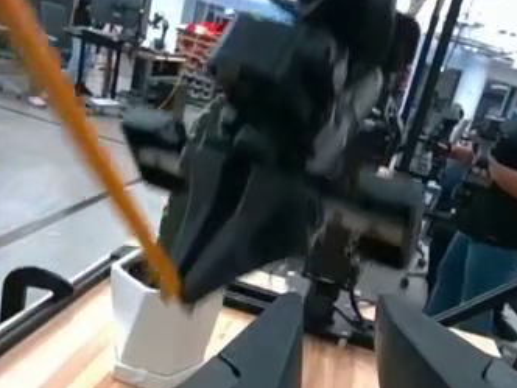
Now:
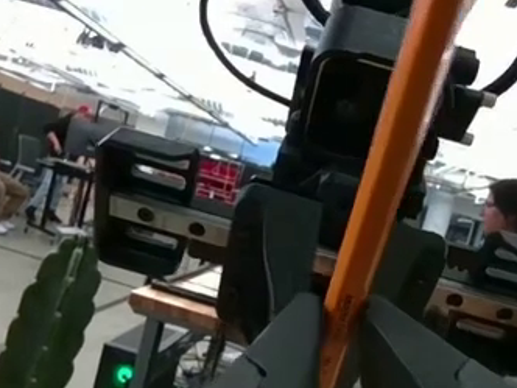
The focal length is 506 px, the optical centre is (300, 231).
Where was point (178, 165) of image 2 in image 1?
moved
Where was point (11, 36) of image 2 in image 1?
out of view
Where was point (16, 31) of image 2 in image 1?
out of view
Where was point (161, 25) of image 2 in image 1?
out of view
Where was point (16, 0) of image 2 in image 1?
out of view
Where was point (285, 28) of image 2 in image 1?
out of view
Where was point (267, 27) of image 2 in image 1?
out of view
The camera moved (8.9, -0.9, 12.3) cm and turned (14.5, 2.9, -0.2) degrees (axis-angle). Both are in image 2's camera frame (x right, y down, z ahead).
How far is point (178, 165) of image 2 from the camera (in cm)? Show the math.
Same point in image 1: it moved, so can't triangulate
Estimated depth ≈ 18.2 cm
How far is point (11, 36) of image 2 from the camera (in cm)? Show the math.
Same point in image 1: out of view, so can't triangulate
Estimated depth ≈ 505.5 cm
